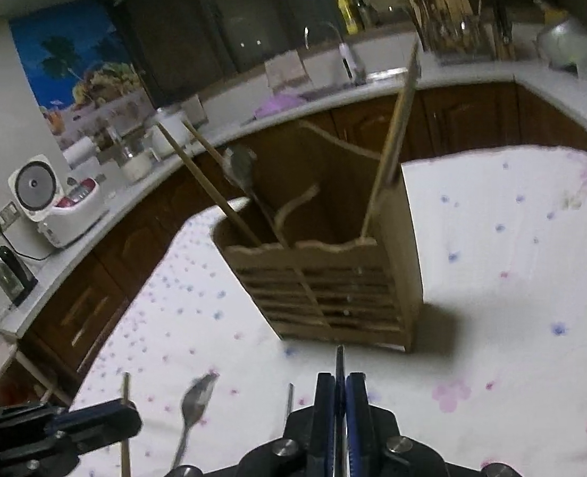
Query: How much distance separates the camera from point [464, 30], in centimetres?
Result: 109.5 cm.
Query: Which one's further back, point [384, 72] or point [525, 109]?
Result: Point [384, 72].
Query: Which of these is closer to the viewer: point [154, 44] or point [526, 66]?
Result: Point [526, 66].
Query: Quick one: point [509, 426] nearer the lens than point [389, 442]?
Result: No.
